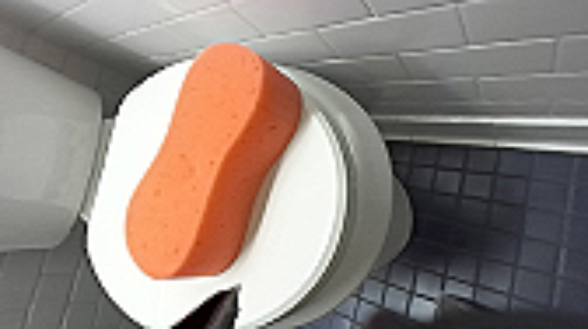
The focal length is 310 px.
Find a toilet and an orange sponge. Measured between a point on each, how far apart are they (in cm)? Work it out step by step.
Toilet: at (330, 225), depth ≈ 25.7 cm
Orange sponge: at (232, 131), depth ≈ 26.3 cm
Offset in the image plane ≈ 11.6 cm
Depth offset = 26.3 - 25.7 = 0.6 cm
Straight-line distance = sqrt(offset in the image plane^2 + depth offset^2) = sqrt(11.6^2 + 0.6^2) = 11.6 cm
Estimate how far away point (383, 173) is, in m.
0.30
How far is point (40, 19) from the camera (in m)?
0.56
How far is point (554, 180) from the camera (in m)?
0.51
